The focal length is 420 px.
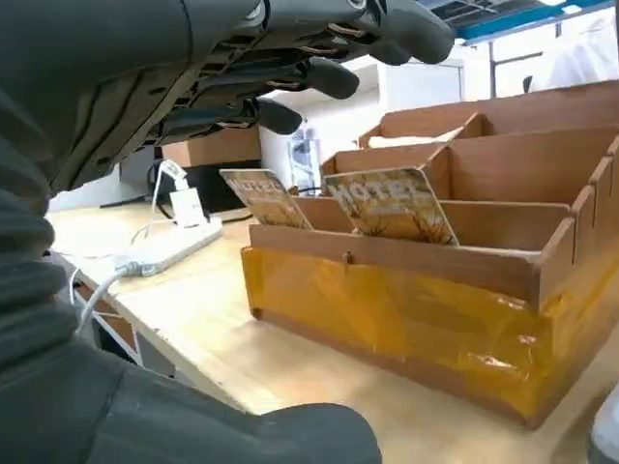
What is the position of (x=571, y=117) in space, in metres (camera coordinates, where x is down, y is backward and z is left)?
(-0.072, -0.243, -0.163)

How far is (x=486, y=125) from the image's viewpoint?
0.286m

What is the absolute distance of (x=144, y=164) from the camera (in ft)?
4.312

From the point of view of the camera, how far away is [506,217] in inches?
6.87

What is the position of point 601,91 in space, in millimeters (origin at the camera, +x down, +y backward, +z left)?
(-83, -228, -171)

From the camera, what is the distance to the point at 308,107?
945 millimetres

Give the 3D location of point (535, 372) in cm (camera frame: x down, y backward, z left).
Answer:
(5.2, -14.5, -8.4)

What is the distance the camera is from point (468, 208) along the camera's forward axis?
0.613 ft

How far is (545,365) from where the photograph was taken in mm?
144

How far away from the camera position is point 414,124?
0.330 meters

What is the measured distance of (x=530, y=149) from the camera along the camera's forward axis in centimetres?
22.7

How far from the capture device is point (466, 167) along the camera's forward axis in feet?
0.839
